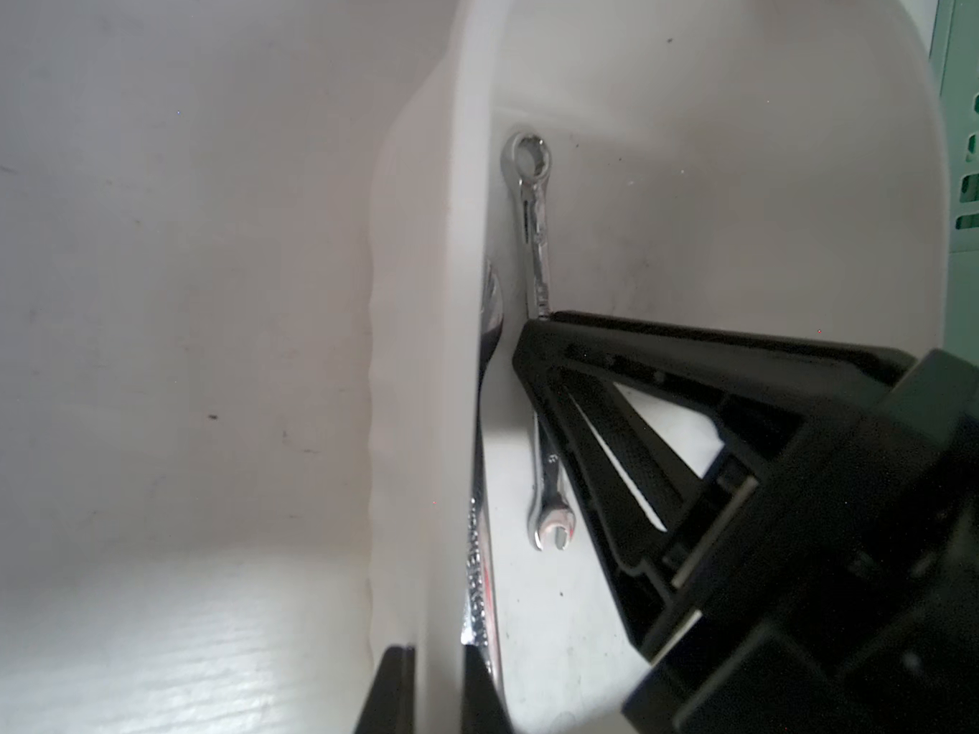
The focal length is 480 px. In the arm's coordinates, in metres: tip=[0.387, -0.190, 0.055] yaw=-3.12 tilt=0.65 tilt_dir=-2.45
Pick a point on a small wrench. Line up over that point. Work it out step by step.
Small wrench: pixel (525, 158)
Spot straight below the gripper: (356, 577)
Gap right in the image ≈ 0.048 m
Gap up in the image ≈ 0.107 m
Image right, in the arm's axes = (cos(yaw), sin(yaw)) = (cos(-3.12), sin(-3.12)) = (-1.000, -0.022)
Image up, in the arm's axes = (-sin(yaw), cos(yaw)) = (0.022, -1.000)
Move = gap right × image right + gap up × image up = 0.048 × (-1.000, -0.022) + 0.107 × (0.022, -1.000) = (-0.046, -0.108) m
New position = tip + move = (0.387, -0.190) + (-0.046, -0.108) = (0.341, -0.298) m
Distance to move = √((-0.046)² + (-0.108)²) = 0.117 m
Lined up to begin with (within 0.02 m)? 0.117 ≥ 0.02, so no
